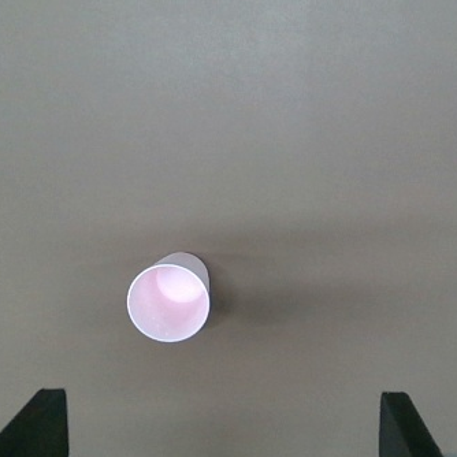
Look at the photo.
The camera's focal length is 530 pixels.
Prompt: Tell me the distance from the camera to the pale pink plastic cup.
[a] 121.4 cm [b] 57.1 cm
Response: [b]

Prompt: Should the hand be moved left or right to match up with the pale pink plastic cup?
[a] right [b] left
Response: [b]

